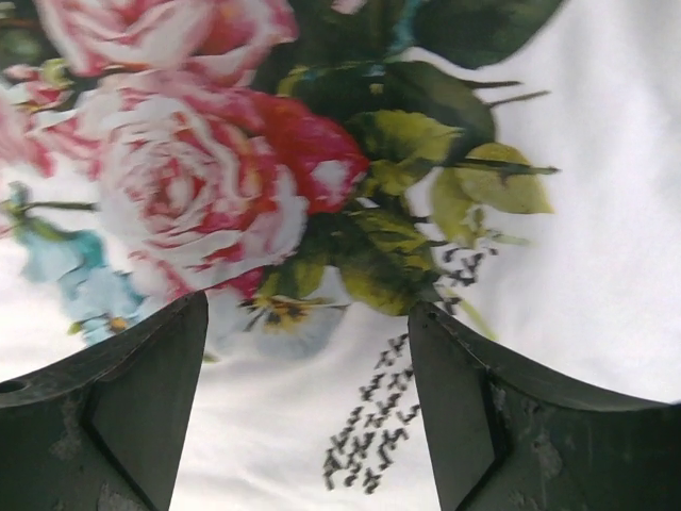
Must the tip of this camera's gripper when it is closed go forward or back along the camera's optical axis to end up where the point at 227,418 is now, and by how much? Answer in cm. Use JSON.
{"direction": "forward", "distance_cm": 2.9}

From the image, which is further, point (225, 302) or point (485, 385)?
point (225, 302)

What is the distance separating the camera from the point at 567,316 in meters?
0.164

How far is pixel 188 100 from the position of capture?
135 millimetres

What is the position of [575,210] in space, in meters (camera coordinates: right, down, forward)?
(0.074, -0.014, 0.150)

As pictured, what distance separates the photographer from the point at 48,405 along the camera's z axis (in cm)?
6.1

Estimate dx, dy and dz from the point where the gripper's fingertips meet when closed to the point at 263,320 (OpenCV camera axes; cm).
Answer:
(-1.6, 0.6, 1.4)

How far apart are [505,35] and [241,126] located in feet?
0.264

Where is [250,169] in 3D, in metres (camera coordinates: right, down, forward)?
(-0.028, -0.027, 0.143)

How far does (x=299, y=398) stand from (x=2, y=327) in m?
0.114

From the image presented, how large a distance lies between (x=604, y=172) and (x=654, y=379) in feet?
0.269

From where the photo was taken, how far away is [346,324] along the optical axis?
16.4 cm

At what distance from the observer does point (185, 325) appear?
0.411 feet

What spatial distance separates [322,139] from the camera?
141 mm

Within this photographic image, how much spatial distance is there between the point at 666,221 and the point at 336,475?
15.0cm

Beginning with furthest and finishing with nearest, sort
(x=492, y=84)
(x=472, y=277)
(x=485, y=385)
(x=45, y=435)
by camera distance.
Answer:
(x=472, y=277) → (x=492, y=84) → (x=485, y=385) → (x=45, y=435)

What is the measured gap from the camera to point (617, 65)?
0.444 feet

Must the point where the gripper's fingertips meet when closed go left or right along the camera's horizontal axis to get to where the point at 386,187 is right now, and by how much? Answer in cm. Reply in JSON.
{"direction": "right", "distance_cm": 2.6}

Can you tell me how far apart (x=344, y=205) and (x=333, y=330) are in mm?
46

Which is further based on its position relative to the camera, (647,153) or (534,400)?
(647,153)

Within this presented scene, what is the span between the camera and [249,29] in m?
0.129

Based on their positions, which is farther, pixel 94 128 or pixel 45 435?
pixel 94 128

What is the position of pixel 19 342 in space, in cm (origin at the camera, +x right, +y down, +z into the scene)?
(-12.1, 3.3, 16.5)

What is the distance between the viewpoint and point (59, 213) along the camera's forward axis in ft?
0.483

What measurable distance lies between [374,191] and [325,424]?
9.4 centimetres

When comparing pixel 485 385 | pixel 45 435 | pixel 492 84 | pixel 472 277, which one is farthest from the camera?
pixel 472 277

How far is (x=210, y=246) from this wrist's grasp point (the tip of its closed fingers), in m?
0.038
